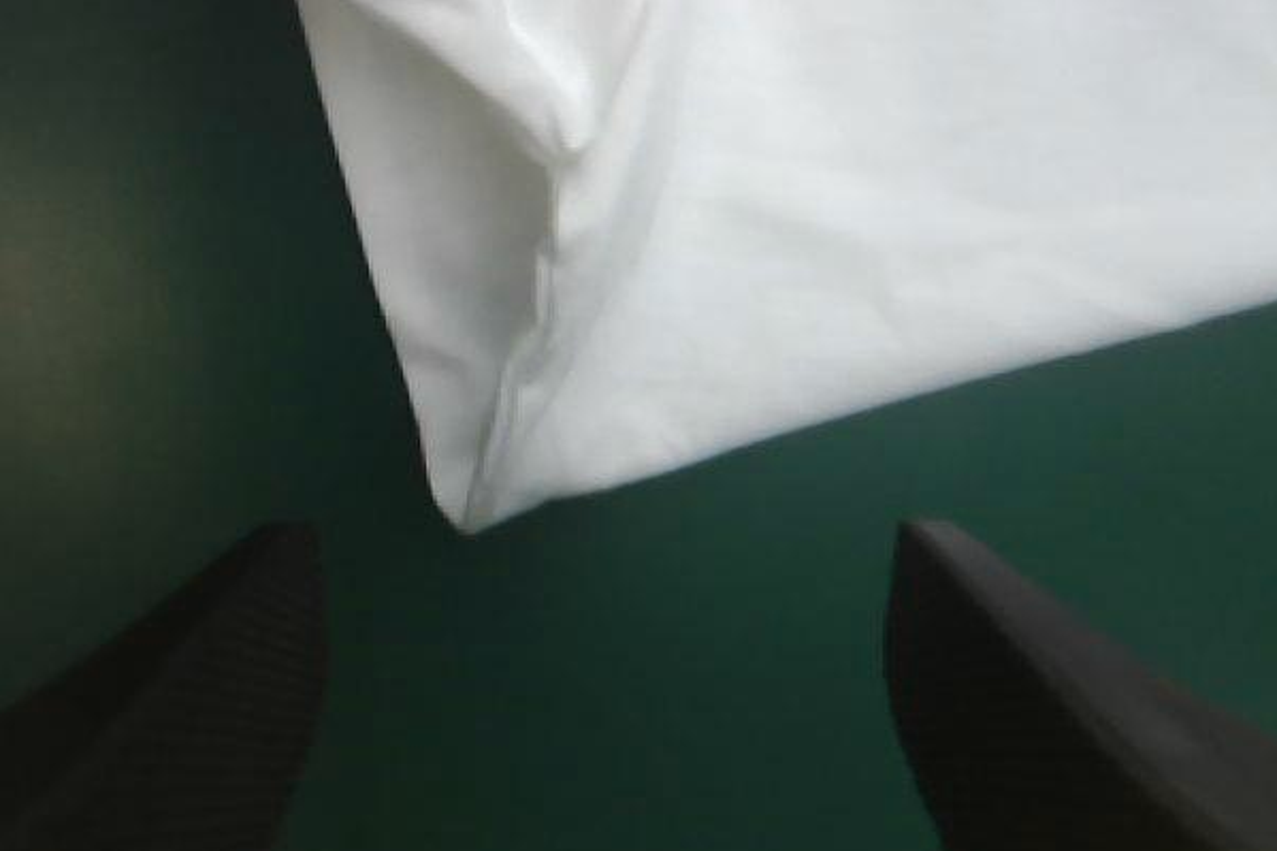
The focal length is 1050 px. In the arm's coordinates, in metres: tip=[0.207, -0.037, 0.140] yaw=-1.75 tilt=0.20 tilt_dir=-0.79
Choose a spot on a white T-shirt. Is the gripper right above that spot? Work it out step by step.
White T-shirt: pixel (732, 152)
Going straight down, the gripper lands at: (576, 453)
Offset right in the image ≈ 0.026 m
Offset up in the image ≈ 0.046 m
Image right, in the arm's axes = (cos(yaw), sin(yaw)) = (cos(-1.75), sin(-1.75)) = (-0.178, -0.984)
Image up, in the arm's axes = (-sin(yaw), cos(yaw)) = (0.984, -0.178)
Move = offset right × image right + offset up × image up = 0.026 × (-0.178, -0.984) + 0.046 × (0.984, -0.178) = (0.041, -0.034) m
Goal = tip + move = (0.207, -0.037) + (0.041, -0.034) = (0.248, -0.071) m
Length of the move = √(0.041² + (-0.034)²) = 0.053 m
Lined up (within 0.02 m)? 0.053 ≥ 0.02, so no
